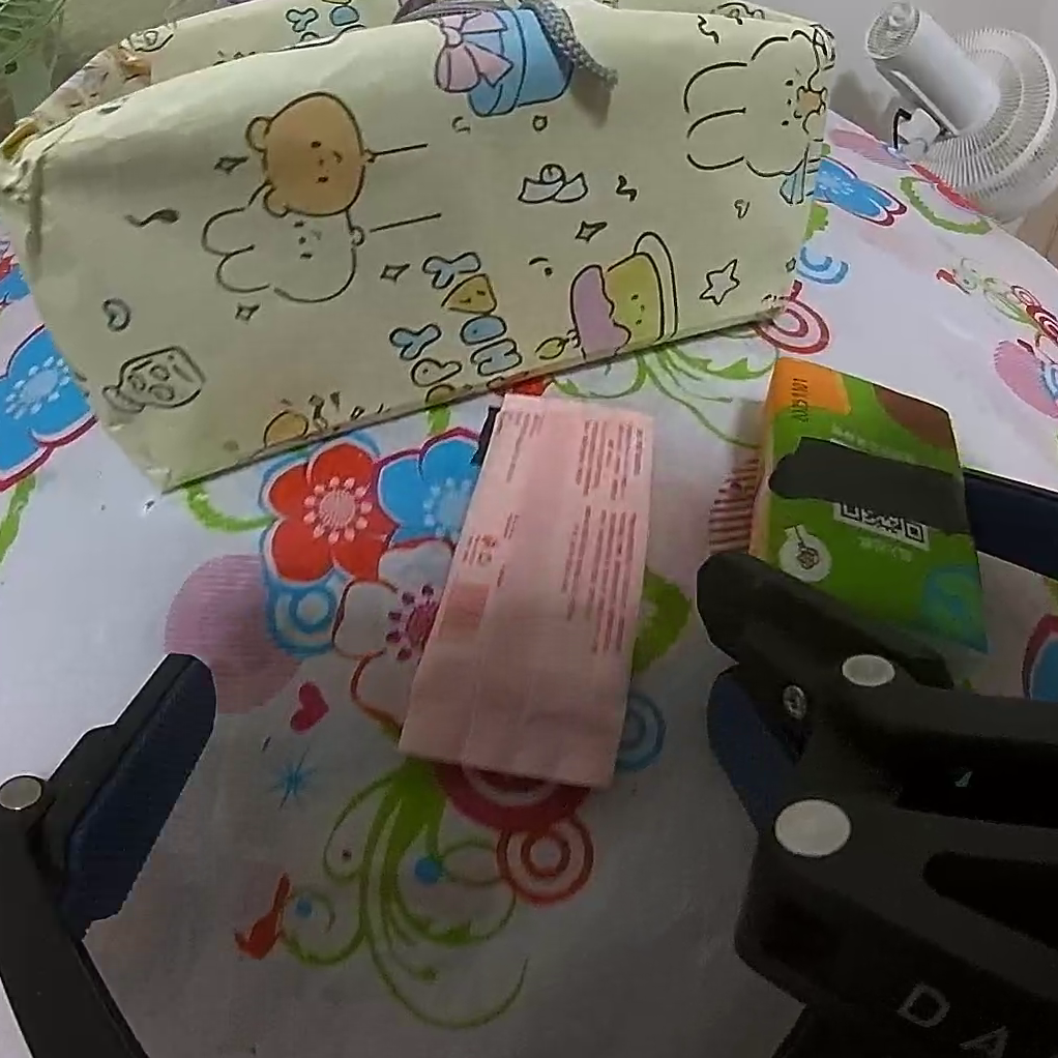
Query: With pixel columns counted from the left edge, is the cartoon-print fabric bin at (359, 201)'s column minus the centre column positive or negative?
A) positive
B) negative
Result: B) negative
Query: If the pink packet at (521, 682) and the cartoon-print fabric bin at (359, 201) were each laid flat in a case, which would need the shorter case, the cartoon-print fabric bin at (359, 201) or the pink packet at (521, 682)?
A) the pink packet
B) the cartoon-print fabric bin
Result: A) the pink packet
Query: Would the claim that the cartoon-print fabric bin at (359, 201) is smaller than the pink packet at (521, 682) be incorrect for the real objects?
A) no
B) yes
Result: B) yes
